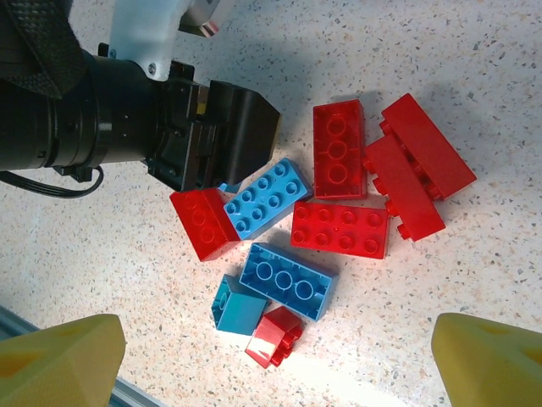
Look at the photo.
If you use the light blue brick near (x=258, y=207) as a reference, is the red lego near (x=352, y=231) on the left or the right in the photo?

Right

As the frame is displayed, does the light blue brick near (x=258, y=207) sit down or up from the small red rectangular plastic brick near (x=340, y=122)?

Down

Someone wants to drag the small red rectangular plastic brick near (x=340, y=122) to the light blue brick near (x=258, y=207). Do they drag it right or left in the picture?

Left

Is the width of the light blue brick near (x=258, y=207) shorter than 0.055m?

Yes

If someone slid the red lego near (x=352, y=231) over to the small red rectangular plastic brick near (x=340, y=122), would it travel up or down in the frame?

Up

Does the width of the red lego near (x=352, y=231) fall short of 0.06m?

Yes

